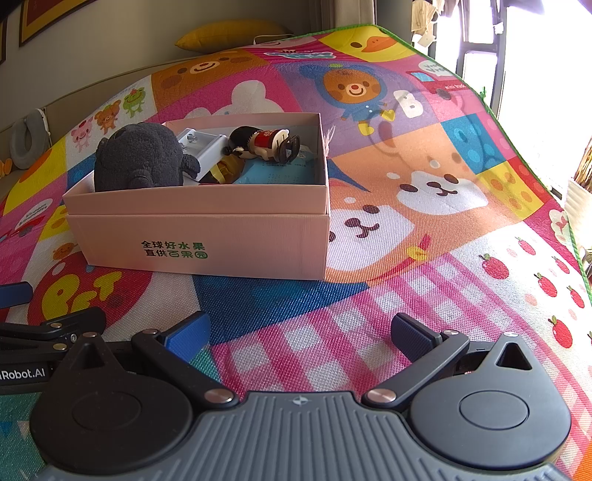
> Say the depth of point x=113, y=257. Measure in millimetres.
177 mm
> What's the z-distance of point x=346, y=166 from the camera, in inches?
12.9 in
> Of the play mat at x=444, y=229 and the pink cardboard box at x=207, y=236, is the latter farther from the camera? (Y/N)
N
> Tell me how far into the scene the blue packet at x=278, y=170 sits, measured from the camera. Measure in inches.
8.6 in
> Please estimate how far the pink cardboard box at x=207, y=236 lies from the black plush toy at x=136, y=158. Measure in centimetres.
6.9 cm
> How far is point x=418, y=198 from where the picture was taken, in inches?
11.0 in
